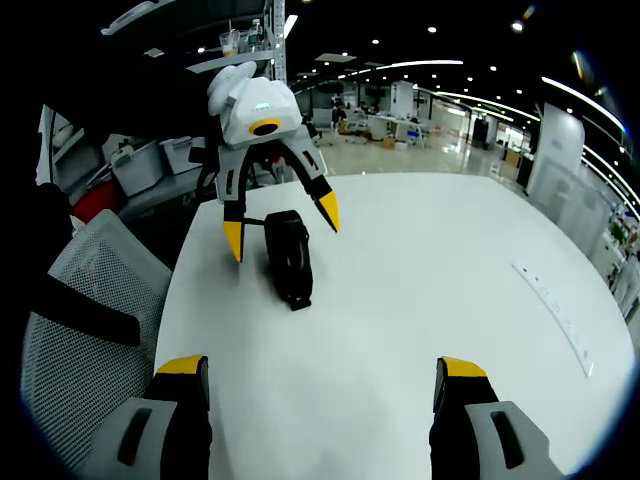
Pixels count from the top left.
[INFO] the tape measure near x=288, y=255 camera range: 9 in.
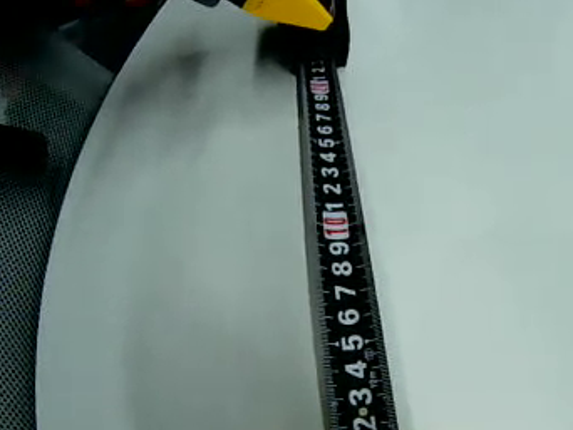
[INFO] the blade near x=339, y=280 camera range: 5 in.
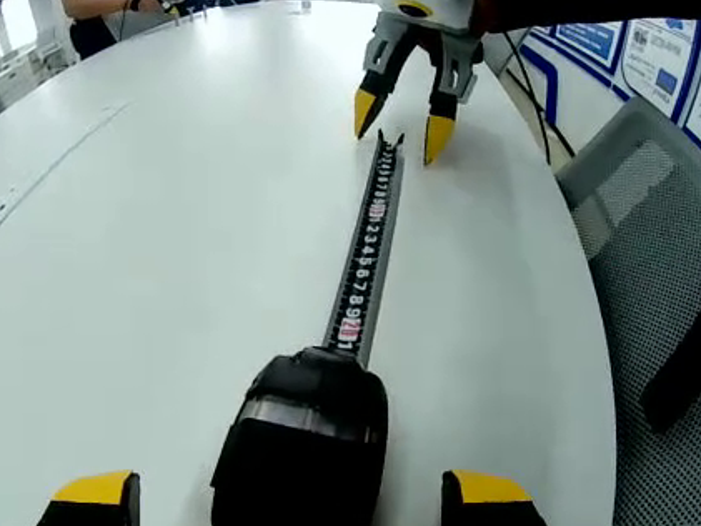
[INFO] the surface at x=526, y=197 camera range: 13 in.
